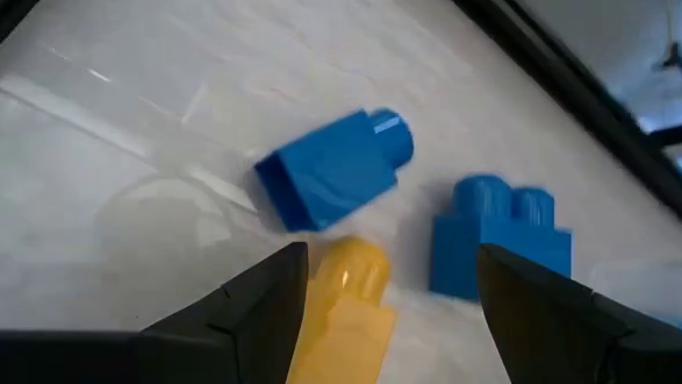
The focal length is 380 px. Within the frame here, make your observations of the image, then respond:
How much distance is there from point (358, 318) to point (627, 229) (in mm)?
246

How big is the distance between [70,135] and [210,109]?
0.155 ft

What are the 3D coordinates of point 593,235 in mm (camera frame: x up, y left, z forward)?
(-29, -170, 249)

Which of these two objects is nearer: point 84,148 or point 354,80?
point 84,148

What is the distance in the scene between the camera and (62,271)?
0.120 m

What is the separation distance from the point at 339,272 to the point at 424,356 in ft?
0.252

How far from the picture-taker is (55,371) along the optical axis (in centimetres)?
3.6

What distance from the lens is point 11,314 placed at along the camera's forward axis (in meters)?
0.112

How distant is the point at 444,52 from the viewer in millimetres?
209

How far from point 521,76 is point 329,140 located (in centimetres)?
16.5

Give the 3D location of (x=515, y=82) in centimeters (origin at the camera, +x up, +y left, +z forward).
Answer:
(6.8, -10.8, 23.2)

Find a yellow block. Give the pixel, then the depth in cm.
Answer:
(341, 314), 12.8 cm

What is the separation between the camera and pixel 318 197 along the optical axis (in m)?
0.129

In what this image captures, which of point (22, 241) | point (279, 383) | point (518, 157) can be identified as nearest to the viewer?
point (279, 383)

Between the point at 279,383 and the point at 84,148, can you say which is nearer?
the point at 279,383

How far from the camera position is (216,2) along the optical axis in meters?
0.153

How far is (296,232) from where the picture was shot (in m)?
0.151

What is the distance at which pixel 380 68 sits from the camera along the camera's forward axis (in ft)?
0.615
